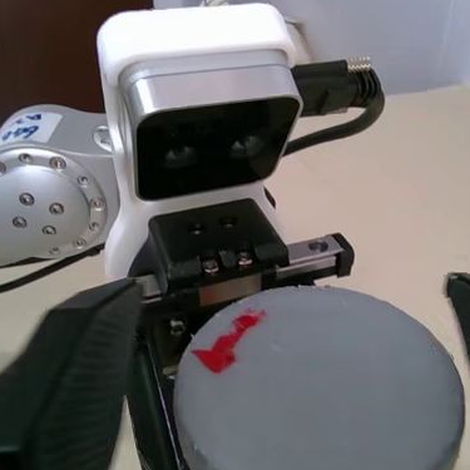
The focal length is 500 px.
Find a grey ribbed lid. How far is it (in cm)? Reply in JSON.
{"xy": [323, 436], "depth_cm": 7.4}
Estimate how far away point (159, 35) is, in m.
0.112
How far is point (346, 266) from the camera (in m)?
0.160
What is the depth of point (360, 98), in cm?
14.8
